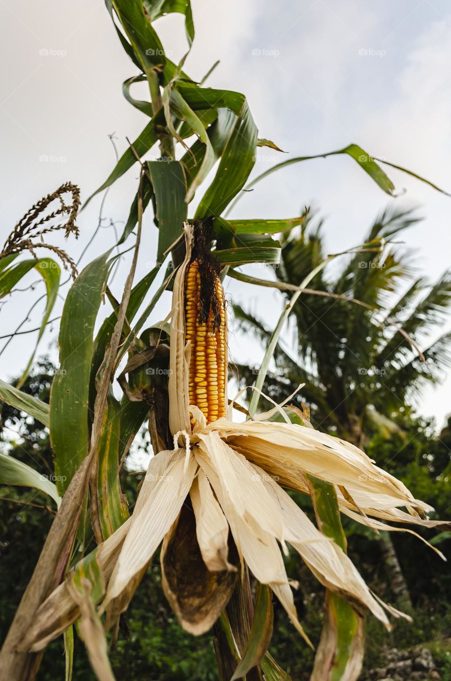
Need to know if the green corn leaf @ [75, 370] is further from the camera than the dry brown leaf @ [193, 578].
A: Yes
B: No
A

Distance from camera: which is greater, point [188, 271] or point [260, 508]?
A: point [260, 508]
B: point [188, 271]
B

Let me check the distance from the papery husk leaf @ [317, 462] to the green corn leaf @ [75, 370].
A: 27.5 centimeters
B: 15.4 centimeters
A

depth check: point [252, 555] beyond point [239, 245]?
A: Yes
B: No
B

